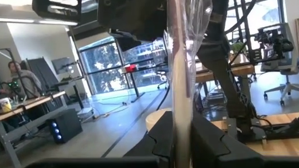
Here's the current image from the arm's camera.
Does the wrapped brush at (181, 65) lie farther from the camera than pixel (104, 63)? Write 1 for yes and 0 for no.

0

How far does pixel (104, 63) sit from the wrapped brush at (181, 65) (meters)? A rough figure will do.

5.7m.

Which is at a greater distance from the camera, pixel (152, 73) or pixel (111, 144)?

Pixel (152, 73).

Tell me how far into the scene pixel (262, 10) sits, measured from the camera. Measure in meters. A rough figure will do.

4.1m.

Estimate the camera's range to pixel (88, 123). Measure in meters. A rough figure will do.

4.2m.

How far from the camera would you say pixel (127, 140) is (meters)? A rough figure will do.

2.9m.

Depth of pixel (39, 52) from the viewer (meters)? A rough figure will do.

4.8m.

